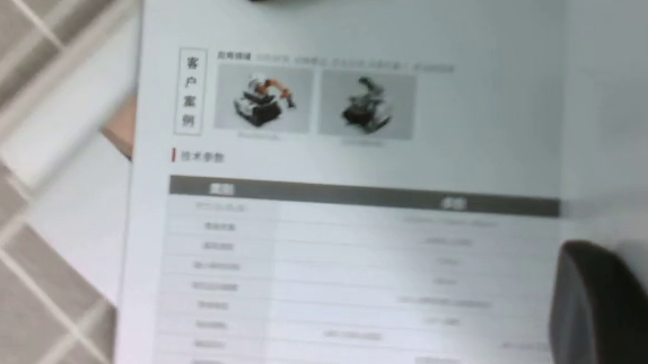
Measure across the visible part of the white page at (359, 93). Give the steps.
Actual size ≈ 16.1 cm
Edges: (140, 87), (561, 100)
Size in pixels = √((561 - 140)² + (100 - 87)²) = 421 px
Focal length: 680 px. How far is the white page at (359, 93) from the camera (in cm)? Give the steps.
Depth = focal length × actual size / size in pixels = 680 × 16.1 / 421 = 26.0 cm
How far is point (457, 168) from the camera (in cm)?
26.2
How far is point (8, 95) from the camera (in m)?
0.295
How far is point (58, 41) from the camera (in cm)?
29.4
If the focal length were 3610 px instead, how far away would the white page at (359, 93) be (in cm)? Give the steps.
Depth = focal length × actual size / size in pixels = 3610 × 16.1 / 421 = 138.1 cm
